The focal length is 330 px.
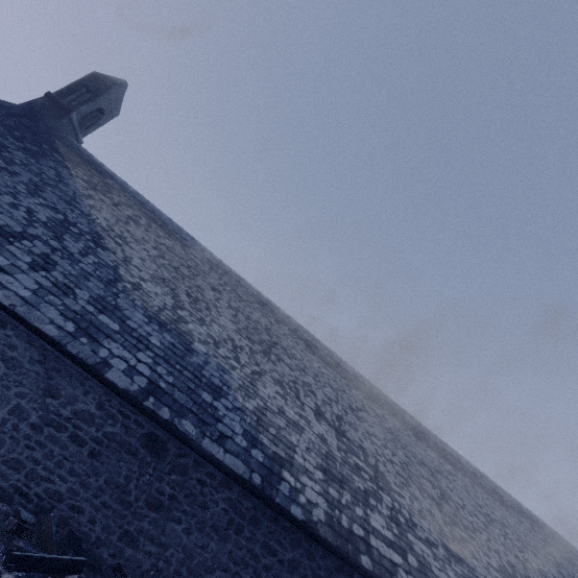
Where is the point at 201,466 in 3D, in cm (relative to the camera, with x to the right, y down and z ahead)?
(-184, 377, 716)

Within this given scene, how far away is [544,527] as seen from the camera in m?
17.1

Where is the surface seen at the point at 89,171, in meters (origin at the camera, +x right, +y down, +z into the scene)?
(-7.98, -4.68, 13.37)

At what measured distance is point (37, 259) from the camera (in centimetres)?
804

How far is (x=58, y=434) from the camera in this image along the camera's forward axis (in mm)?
6501

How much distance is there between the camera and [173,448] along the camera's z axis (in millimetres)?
7082

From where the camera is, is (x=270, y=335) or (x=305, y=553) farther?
(x=270, y=335)

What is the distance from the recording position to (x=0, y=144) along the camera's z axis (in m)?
10.7

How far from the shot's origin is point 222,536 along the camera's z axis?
6.94m

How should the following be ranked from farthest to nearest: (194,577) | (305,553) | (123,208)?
(123,208), (305,553), (194,577)

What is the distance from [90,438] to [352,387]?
35.4 feet

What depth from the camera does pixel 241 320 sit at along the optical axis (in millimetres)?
12486

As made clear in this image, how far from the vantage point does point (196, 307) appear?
1101cm

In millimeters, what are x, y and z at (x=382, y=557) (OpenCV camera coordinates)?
(2244, 6441, 8089)

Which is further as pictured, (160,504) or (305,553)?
(305,553)

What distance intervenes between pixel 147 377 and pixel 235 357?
315 centimetres

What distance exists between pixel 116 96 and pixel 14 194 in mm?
9060

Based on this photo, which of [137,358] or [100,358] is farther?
[137,358]

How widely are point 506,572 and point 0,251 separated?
17.7m

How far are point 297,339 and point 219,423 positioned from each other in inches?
288

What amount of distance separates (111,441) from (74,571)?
1959 mm

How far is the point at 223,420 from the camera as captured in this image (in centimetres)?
806

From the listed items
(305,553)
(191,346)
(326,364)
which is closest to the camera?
(305,553)
